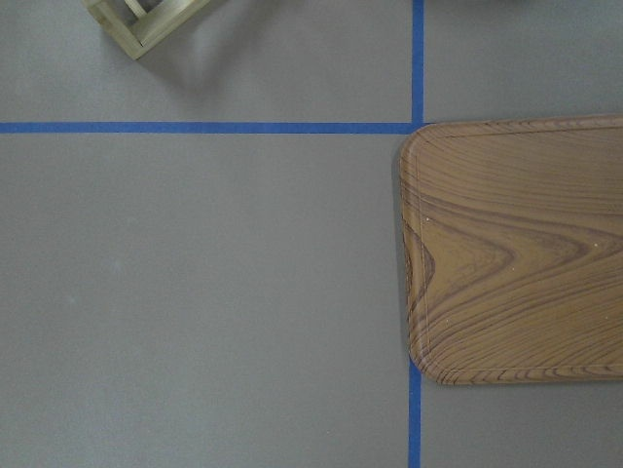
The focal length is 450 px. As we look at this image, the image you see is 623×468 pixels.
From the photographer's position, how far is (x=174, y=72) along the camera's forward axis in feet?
1.35

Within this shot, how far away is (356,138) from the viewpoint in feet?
1.30

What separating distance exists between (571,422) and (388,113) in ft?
0.98

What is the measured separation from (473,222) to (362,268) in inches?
3.92

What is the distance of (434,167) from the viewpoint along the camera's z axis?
0.38 m

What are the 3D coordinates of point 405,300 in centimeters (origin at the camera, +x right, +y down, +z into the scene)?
(7.9, 5.4, 38.5)

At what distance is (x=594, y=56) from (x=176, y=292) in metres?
0.42

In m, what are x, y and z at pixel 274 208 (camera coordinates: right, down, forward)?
(-0.033, -0.025, 0.399)

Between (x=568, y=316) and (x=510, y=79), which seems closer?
(x=568, y=316)

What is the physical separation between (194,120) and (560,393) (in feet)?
1.28

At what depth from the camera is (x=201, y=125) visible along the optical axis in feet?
1.34

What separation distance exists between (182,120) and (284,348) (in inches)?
8.77

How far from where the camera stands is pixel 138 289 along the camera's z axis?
40.2cm

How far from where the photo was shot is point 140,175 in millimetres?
409

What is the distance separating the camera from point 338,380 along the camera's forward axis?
1.262 ft

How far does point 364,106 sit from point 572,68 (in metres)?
0.18

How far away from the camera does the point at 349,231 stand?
0.39 meters

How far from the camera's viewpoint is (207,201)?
40.3cm

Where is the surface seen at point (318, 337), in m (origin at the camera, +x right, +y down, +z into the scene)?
(0.006, 0.087, 0.388)

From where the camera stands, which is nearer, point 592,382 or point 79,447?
point 592,382
